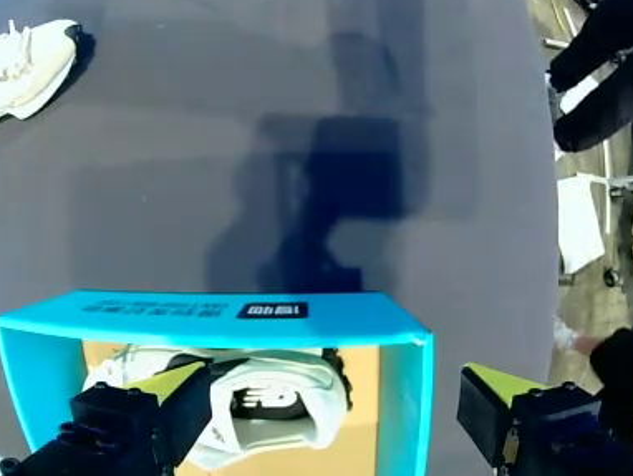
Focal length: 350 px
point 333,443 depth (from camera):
357 mm
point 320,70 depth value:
349 mm
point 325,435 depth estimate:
239 mm
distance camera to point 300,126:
351 mm
